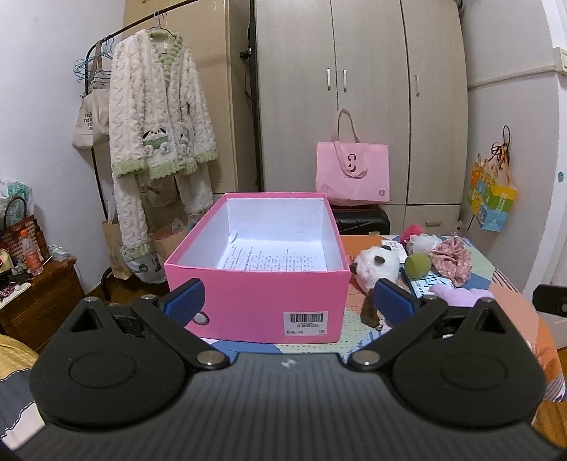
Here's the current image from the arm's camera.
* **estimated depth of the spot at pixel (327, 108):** 1.101 metres
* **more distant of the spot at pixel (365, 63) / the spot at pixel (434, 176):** the spot at pixel (434, 176)
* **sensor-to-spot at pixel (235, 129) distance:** 1.296 metres
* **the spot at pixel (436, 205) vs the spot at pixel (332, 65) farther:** the spot at pixel (436, 205)
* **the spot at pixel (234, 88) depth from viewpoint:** 1.234 metres
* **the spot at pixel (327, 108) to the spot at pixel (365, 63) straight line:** 0.286 metres
